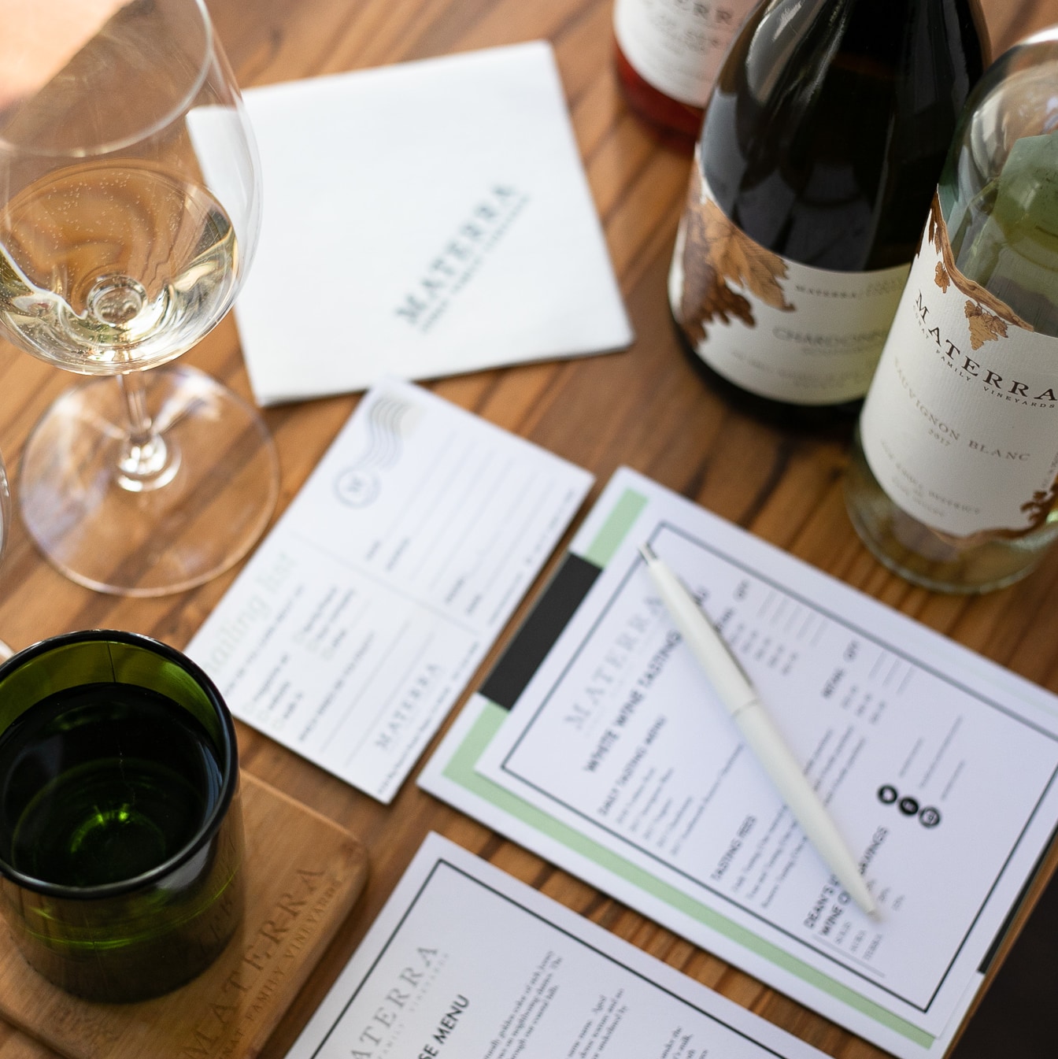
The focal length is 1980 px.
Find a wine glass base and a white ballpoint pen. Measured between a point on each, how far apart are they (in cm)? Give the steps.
Wine glass base: pixel (149, 517), depth ≈ 61.6 cm
White ballpoint pen: pixel (757, 729), depth ≈ 58.1 cm
Difference in the image plane ≈ 19.5 cm
Depth difference = 61.6 − 58.1 = 3.5 cm
Total distance = √(difference in the image plane² + depth difference²) = √(19.5² + 3.5²) = 19.8 cm
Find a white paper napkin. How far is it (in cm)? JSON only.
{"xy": [423, 226], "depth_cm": 66.1}
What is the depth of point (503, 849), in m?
0.579
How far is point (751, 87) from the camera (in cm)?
56.8
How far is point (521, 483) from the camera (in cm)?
62.3
